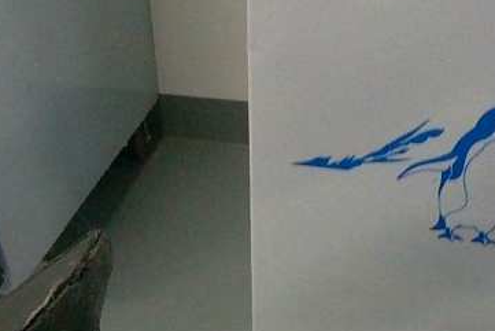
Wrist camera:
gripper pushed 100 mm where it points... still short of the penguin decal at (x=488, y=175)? Yep
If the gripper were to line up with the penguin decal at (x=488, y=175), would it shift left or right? Going by the photo, right.
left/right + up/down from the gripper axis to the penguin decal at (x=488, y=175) It's 149 mm to the right and 154 mm down.
